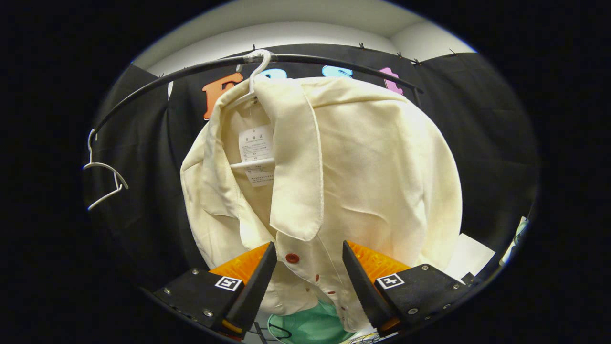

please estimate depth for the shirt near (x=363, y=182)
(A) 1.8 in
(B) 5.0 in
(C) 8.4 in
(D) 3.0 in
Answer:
B
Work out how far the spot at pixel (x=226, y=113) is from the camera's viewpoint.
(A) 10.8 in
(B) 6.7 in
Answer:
B
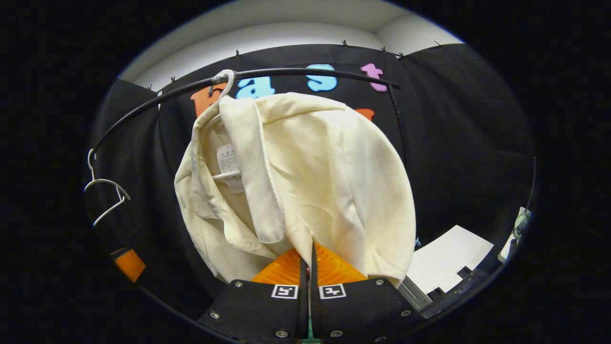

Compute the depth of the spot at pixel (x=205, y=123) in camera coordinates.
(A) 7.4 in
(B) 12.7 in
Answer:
A
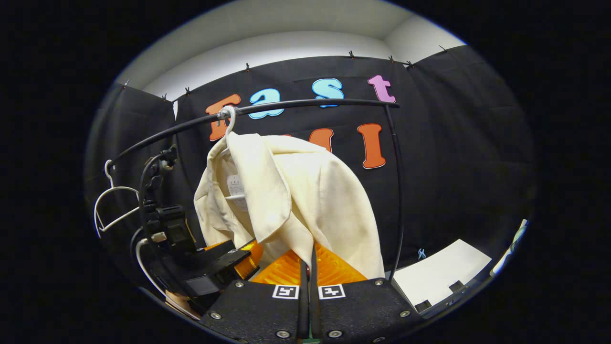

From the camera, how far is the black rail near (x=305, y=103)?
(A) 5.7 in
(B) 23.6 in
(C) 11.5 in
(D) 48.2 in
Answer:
C
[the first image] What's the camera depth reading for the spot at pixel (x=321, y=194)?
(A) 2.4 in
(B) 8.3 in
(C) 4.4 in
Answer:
C
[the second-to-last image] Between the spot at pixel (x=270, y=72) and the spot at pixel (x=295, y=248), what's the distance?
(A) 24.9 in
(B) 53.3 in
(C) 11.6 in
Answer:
C
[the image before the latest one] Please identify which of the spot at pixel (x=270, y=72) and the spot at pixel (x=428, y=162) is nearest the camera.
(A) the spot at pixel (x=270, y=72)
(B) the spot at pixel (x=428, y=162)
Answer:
A
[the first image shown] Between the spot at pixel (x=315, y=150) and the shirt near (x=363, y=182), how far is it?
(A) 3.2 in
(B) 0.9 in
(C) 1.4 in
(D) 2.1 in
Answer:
D
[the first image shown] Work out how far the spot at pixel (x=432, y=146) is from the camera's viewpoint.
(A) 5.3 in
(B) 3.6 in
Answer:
B
